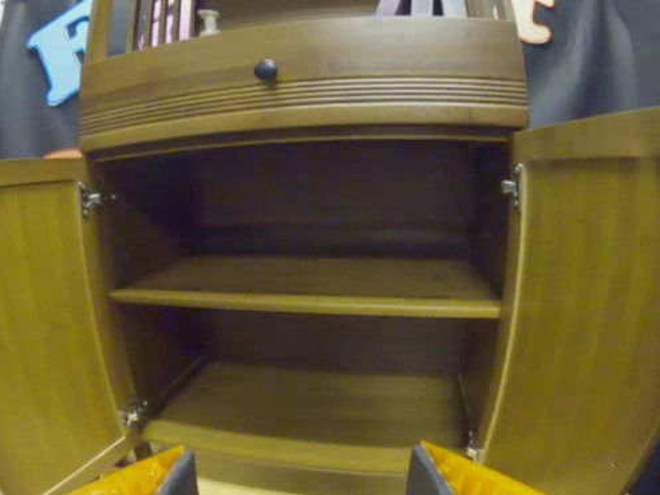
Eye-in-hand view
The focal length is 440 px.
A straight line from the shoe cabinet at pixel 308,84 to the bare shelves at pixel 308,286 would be 0.295 metres long.
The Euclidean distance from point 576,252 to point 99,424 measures 0.629 metres.
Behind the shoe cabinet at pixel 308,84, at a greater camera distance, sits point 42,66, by 0.411 metres.
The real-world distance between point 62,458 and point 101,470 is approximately 0.091 metres.
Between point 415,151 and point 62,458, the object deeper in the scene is point 415,151.
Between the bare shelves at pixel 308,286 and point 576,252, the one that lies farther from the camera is the bare shelves at pixel 308,286.
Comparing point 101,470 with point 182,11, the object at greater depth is point 182,11.
